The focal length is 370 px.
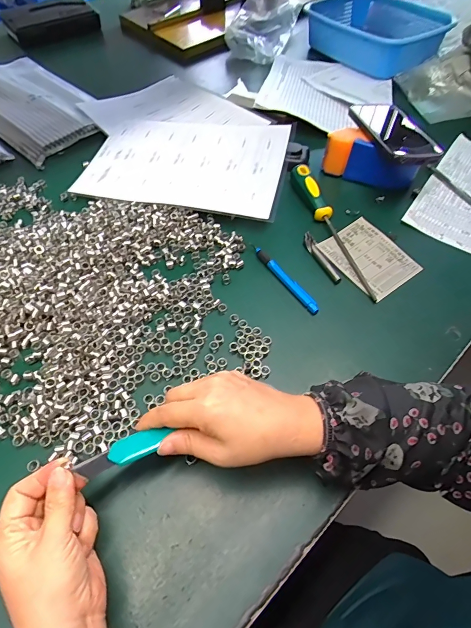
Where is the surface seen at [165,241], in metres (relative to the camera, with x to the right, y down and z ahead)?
(-0.093, -0.097, 0.489)

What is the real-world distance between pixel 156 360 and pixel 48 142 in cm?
46.5

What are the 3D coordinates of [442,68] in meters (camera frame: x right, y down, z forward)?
(0.425, -0.504, 0.750)

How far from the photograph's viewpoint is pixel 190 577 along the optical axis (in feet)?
0.948

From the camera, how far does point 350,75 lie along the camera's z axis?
2.505 feet

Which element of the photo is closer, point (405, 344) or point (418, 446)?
point (418, 446)

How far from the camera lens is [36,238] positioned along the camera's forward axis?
1.540 feet

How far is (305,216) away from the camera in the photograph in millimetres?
530

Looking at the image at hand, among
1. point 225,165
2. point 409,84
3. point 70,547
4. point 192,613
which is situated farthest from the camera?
point 409,84

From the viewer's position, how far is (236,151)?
580mm

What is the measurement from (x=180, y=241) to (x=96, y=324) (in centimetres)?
15.9

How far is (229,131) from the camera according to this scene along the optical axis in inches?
24.25

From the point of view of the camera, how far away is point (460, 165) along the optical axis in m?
0.617

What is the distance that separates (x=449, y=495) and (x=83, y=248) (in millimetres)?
462

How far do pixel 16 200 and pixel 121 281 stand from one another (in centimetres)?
24.1

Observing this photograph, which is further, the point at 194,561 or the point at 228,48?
the point at 228,48

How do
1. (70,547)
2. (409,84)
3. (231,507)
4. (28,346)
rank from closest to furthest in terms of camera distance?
(70,547) → (231,507) → (28,346) → (409,84)

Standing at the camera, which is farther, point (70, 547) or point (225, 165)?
point (225, 165)

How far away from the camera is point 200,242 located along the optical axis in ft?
1.606

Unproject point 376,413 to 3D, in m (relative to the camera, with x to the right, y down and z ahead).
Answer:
(0.109, 0.077, 0.283)

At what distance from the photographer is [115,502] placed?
319 millimetres

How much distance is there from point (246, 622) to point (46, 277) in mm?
390

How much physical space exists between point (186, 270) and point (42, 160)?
1.139 ft
